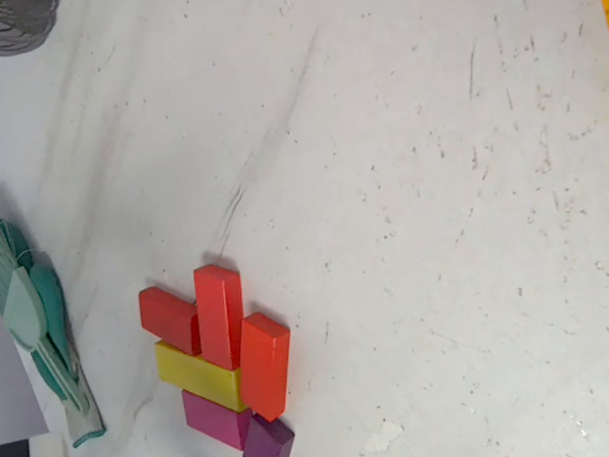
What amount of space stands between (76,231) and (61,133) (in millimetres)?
77

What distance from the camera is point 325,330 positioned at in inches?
13.56

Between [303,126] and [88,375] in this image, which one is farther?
[88,375]

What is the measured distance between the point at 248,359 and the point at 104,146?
0.19m

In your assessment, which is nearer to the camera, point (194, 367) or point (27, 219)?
point (194, 367)

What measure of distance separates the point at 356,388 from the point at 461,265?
0.10m

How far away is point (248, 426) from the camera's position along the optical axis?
0.40 metres

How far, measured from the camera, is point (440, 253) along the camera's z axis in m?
0.28

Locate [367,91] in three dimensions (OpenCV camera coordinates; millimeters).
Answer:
(29, -58, 291)

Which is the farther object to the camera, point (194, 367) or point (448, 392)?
point (194, 367)

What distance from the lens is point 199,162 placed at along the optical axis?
0.38 meters

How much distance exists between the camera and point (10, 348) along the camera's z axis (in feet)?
2.34

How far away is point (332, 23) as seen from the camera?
29.6 centimetres

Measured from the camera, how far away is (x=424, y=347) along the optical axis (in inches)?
11.85

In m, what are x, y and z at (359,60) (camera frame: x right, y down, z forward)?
(0.025, -0.072, 0.290)

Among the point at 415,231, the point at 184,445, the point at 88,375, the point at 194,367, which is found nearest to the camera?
the point at 415,231

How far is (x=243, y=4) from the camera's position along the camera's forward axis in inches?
12.95

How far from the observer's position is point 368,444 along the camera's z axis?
342mm

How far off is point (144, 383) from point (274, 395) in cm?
17.5

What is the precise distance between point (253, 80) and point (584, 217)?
0.18m

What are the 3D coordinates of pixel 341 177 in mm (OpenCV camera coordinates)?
(19, -23, 312)

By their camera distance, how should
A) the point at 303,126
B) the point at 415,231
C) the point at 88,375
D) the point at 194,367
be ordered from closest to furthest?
the point at 415,231 → the point at 303,126 → the point at 194,367 → the point at 88,375

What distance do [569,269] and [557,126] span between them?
53 mm
